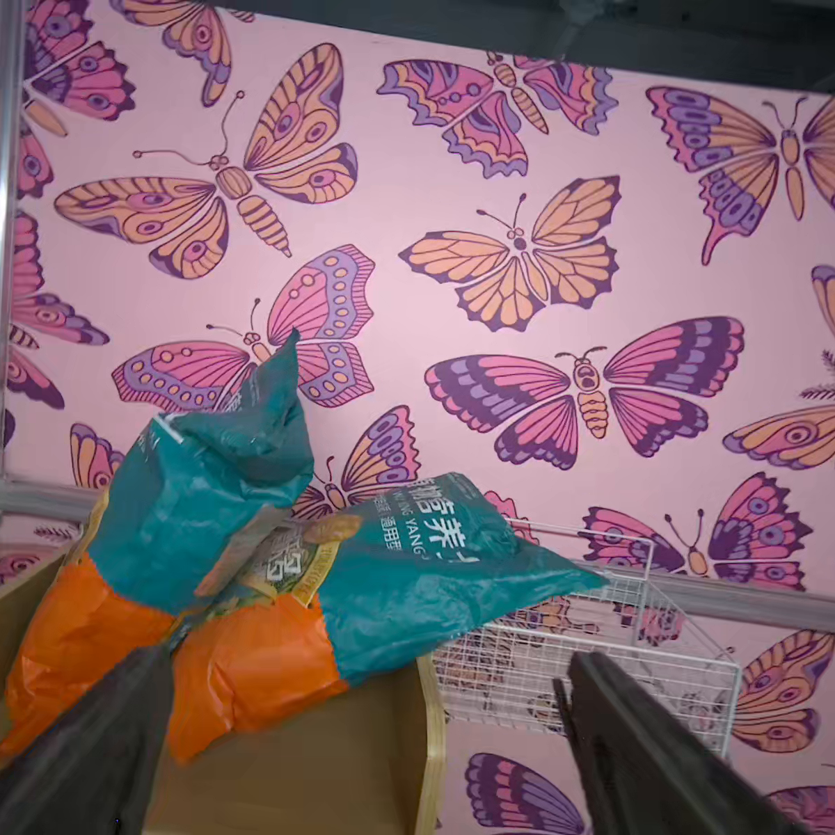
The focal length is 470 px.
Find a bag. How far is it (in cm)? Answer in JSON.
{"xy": [209, 482], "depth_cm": 29.4}
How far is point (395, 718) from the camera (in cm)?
37.0
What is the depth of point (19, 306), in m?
0.56
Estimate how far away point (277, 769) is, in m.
0.32
